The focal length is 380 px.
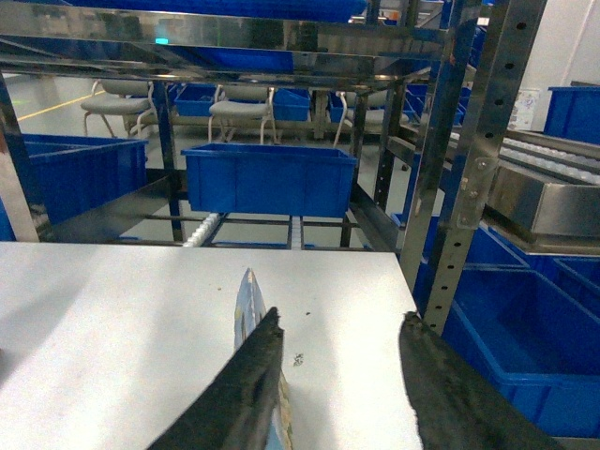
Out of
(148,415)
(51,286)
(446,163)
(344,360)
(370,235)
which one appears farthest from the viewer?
(370,235)

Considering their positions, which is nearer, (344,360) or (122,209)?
(344,360)

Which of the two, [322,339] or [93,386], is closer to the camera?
[93,386]

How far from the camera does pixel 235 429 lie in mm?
62

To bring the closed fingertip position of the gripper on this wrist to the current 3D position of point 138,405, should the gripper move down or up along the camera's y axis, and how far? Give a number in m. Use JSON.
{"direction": "down", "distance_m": 0.150}

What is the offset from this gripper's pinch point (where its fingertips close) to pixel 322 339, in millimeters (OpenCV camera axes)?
(7, 108, 355)

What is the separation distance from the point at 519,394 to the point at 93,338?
2.421 feet

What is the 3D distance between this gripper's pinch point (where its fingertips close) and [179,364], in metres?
0.370

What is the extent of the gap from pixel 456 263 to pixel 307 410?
0.435m

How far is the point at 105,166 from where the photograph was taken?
1.036 metres

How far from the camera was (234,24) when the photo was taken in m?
0.459

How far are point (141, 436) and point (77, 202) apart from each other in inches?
29.26

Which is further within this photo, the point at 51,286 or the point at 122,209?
the point at 122,209

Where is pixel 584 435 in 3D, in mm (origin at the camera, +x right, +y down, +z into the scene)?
(558, 414, 759)

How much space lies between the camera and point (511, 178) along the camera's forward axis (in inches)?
21.91

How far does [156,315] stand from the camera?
482mm

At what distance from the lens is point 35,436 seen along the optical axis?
0.337 meters

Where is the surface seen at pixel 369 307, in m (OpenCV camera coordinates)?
(0.084, 0.104, 0.517)

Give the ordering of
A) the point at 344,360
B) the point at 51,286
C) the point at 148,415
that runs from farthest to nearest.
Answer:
the point at 51,286
the point at 344,360
the point at 148,415

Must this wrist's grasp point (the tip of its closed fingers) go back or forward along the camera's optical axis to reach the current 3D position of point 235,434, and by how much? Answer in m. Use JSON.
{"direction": "back", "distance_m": 0.040}

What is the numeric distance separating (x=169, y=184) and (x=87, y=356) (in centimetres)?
96.9

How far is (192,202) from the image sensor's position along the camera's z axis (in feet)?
3.442

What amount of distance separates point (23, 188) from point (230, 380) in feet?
2.246

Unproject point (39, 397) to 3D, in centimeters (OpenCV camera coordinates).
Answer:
(-27.1, 16.6, 37.2)

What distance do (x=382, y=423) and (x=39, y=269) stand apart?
1.757 feet

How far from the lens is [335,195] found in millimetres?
1042

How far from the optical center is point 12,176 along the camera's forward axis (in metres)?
0.569
